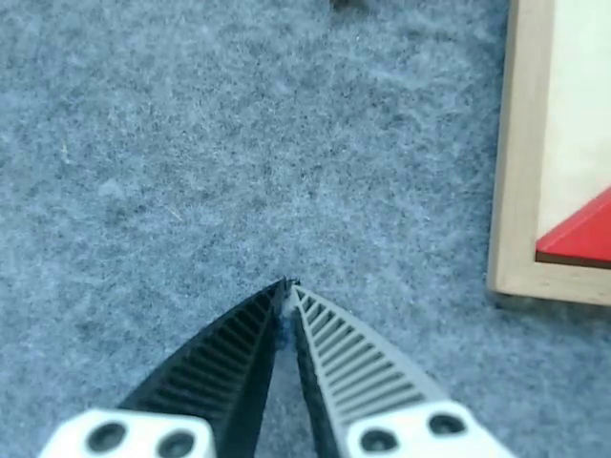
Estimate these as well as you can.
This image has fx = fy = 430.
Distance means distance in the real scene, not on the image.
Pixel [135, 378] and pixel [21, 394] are 4 centimeters apart.
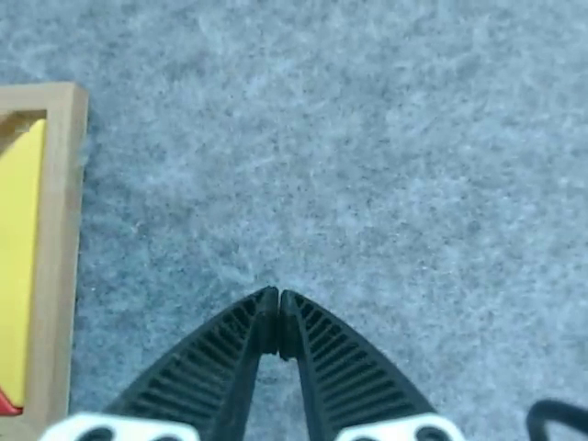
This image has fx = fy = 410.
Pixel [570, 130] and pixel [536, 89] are 2 centimeters apart.
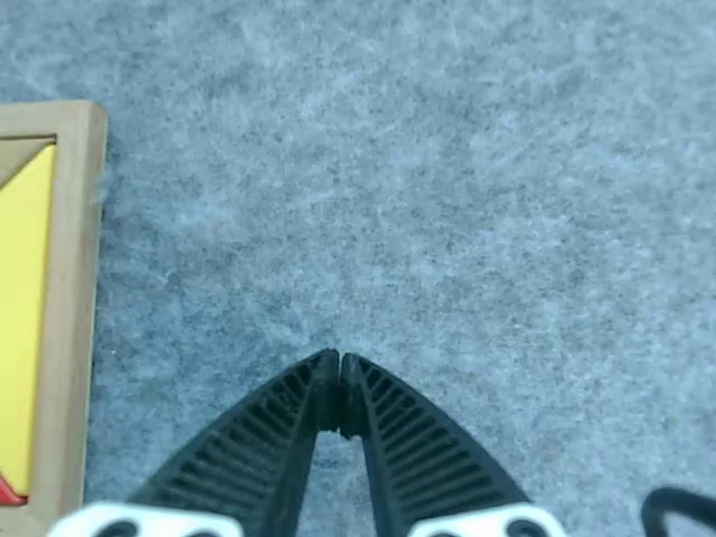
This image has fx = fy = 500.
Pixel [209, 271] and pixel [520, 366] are 9 centimeters apart.
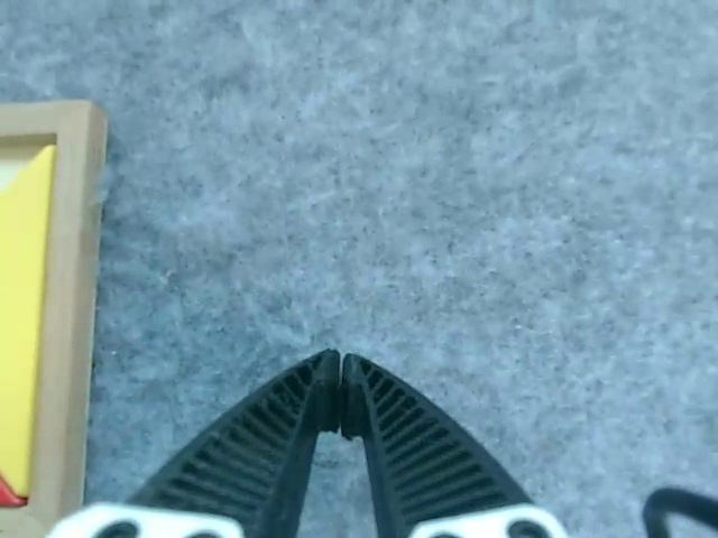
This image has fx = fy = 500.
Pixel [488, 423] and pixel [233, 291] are 8 centimeters apart.
